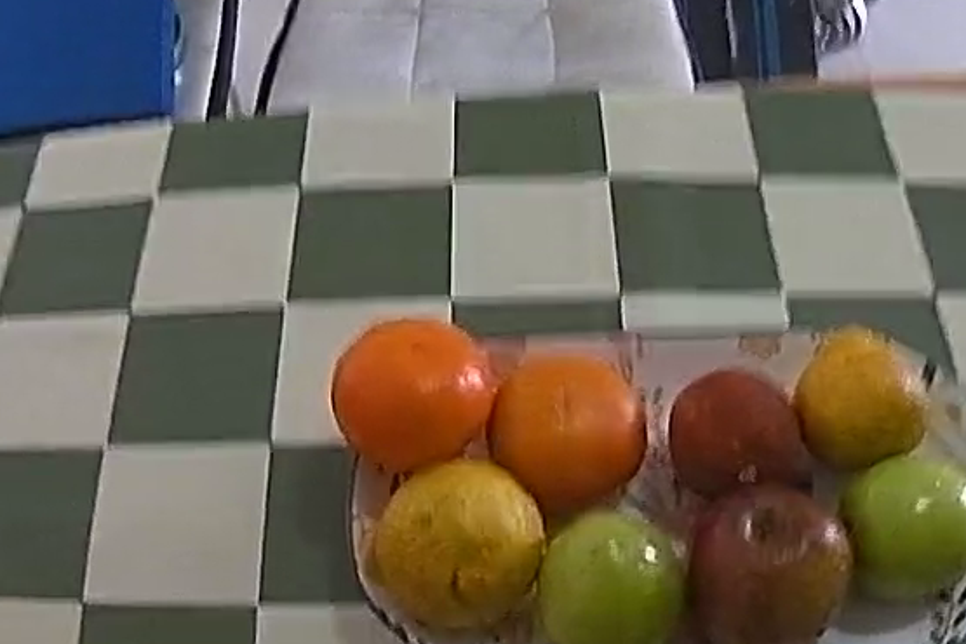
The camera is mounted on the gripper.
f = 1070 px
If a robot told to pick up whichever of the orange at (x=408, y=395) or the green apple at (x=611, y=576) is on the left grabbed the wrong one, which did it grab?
the green apple

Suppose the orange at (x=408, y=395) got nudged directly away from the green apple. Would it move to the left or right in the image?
left

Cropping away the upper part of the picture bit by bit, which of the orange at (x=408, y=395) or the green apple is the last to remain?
the green apple

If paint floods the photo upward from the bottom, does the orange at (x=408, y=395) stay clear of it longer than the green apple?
yes

